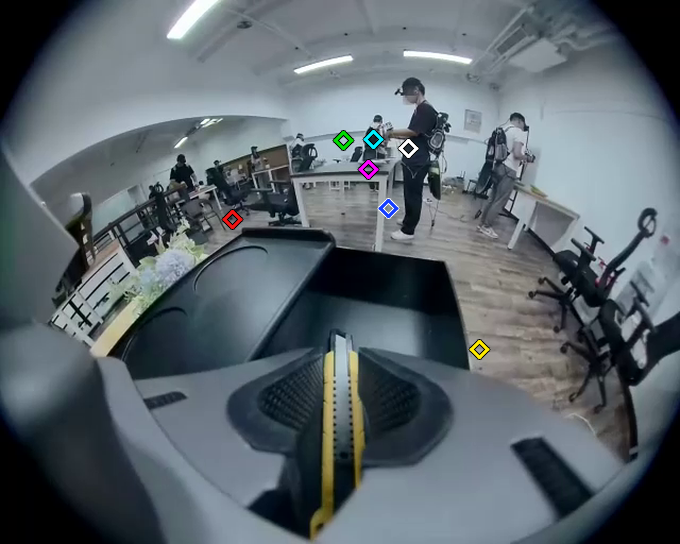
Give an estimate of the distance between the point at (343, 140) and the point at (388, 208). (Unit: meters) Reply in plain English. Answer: Straight-line distance, the point at (343, 140) to the point at (388, 208): 3.14 metres.
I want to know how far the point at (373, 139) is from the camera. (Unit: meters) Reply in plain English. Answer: The point at (373, 139) sits 2.57 metres from the camera.
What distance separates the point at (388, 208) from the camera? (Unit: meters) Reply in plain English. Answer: From where the picture was taken, the point at (388, 208) is about 2.23 metres away.
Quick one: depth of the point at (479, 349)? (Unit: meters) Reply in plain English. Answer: The distance between the lens and the point at (479, 349) is 0.73 metres.
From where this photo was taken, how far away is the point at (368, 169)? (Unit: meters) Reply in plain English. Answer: The camera sees the point at (368, 169) at a depth of 1.10 metres.
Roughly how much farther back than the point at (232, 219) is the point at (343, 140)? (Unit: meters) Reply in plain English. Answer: From the viewpoint, the point at (343, 140) is farther than the point at (232, 219) by approximately 0.87 metres.
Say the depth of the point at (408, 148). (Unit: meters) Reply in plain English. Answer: In camera coordinates, the point at (408, 148) has a depth of 1.21 metres.
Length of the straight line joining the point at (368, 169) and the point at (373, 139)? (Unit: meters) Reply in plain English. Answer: The direct distance between the point at (368, 169) and the point at (373, 139) works out to 2.32 metres.
